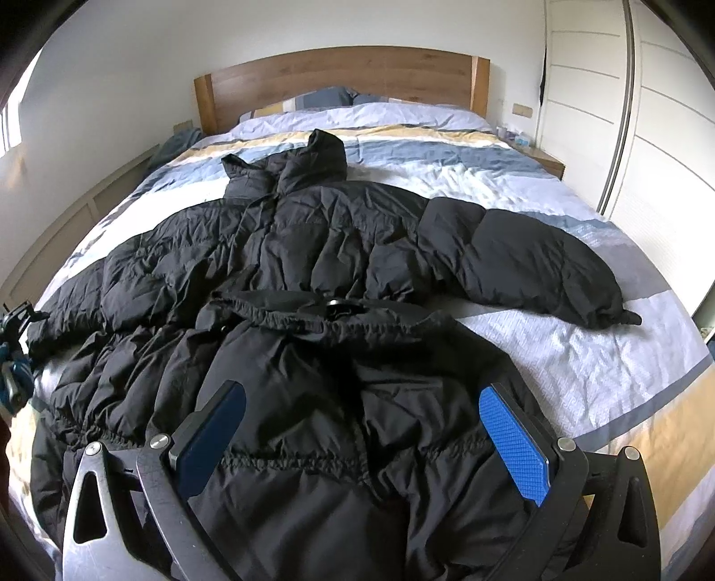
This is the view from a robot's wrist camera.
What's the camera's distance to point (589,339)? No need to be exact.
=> roughly 27 cm
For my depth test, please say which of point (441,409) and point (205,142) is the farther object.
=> point (205,142)
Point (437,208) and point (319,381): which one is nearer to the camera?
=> point (319,381)
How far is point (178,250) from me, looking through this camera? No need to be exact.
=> roughly 37 cm
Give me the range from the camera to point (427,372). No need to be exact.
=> roughly 22 cm
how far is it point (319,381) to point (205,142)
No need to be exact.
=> roughly 161 cm
